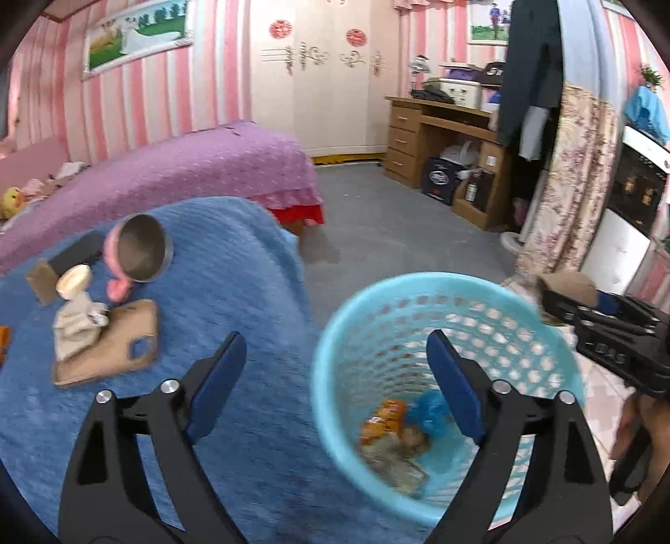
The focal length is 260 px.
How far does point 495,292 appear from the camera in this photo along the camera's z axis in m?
0.243

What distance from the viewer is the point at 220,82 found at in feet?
6.559

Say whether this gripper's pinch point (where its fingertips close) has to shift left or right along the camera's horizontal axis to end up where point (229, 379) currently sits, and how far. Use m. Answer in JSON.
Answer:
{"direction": "left", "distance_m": 0.040}

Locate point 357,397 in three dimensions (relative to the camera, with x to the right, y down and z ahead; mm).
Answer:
(29, 166, 298)

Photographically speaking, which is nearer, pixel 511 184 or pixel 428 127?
pixel 511 184

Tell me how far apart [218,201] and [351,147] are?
239.3 centimetres

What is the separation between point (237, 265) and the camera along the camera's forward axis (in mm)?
268

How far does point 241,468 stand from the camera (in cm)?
11.1

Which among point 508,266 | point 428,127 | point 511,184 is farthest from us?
point 428,127

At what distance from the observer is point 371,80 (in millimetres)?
2116

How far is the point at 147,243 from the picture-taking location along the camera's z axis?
0.855ft

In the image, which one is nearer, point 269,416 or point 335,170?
point 269,416

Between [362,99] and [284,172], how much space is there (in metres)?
1.884

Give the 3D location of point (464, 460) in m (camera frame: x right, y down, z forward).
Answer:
(0.181, 0.272, 0.251)

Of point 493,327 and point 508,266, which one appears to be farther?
point 508,266

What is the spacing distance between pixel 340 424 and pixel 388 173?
2.273 meters

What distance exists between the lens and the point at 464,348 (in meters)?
0.290

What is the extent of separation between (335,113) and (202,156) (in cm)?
180.8

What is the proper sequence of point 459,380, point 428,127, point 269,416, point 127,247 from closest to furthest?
1. point 459,380
2. point 269,416
3. point 127,247
4. point 428,127

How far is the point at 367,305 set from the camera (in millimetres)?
237

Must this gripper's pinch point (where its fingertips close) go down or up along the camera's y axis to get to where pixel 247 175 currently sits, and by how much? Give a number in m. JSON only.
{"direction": "up", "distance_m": 0.378}

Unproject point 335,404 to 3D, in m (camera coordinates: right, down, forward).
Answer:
(0.000, 0.093, 0.156)

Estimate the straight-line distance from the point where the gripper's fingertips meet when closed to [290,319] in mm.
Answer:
122

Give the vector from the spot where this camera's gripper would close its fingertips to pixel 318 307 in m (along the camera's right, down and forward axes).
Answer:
(-0.056, 0.110, 0.777)

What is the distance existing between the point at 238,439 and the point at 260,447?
0.050 feet

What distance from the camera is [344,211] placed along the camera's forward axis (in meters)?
1.557

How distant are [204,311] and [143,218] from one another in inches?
5.58
